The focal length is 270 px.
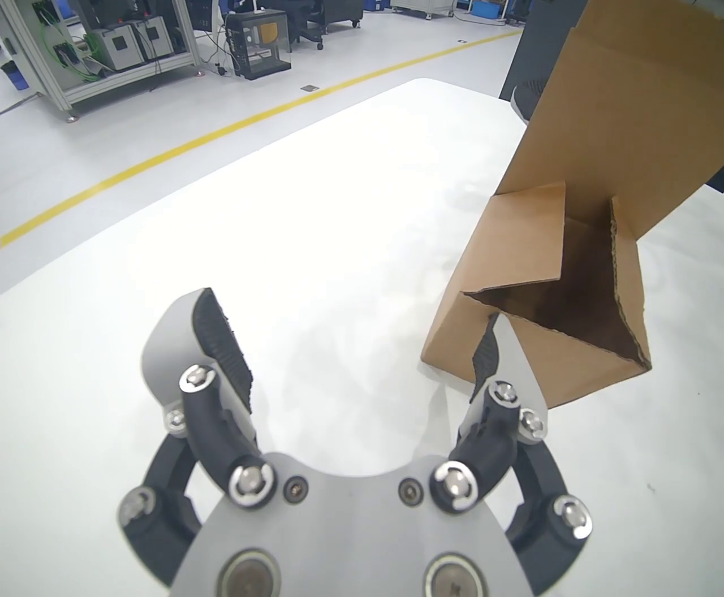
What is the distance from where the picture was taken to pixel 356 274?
0.762ft

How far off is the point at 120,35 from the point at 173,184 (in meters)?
1.60

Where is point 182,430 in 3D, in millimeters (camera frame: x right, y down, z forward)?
(-47, 35, 72)

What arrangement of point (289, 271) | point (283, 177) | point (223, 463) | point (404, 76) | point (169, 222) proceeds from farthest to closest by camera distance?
point (404, 76) > point (283, 177) > point (169, 222) > point (289, 271) > point (223, 463)

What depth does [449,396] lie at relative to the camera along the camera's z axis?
17.6 cm

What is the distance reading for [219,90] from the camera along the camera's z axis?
2103mm

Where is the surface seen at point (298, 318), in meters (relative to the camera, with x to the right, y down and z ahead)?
(-0.042, 0.012, 0.206)

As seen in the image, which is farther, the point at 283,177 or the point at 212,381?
the point at 283,177

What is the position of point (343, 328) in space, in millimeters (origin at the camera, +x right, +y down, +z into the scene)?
(-7, 19, 203)

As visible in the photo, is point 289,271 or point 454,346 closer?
point 454,346

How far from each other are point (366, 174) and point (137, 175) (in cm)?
172.6

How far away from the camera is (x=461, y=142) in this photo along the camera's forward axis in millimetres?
365

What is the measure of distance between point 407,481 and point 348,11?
16.203 ft

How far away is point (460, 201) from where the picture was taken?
292 mm

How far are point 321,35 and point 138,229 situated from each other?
401.3 centimetres

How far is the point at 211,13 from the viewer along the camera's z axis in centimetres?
203.8

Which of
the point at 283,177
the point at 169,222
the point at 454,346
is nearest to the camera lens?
the point at 454,346

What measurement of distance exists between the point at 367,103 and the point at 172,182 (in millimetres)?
1421

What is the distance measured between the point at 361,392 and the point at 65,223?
178.6 cm

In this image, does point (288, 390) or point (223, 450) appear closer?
point (223, 450)

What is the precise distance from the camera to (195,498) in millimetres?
140

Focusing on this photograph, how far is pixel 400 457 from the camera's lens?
0.15m

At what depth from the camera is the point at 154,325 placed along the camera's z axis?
7.86 inches
